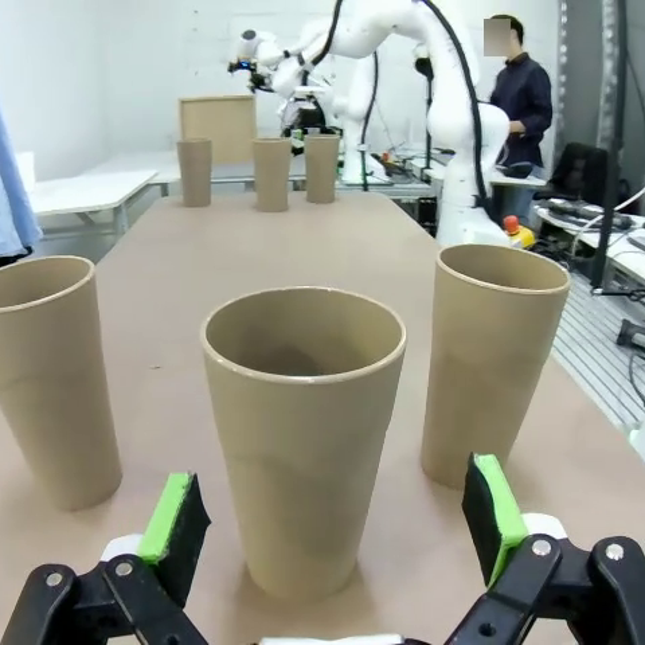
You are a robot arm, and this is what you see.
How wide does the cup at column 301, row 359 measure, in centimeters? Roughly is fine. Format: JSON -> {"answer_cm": 7}
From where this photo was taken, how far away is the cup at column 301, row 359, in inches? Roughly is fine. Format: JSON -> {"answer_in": 10}
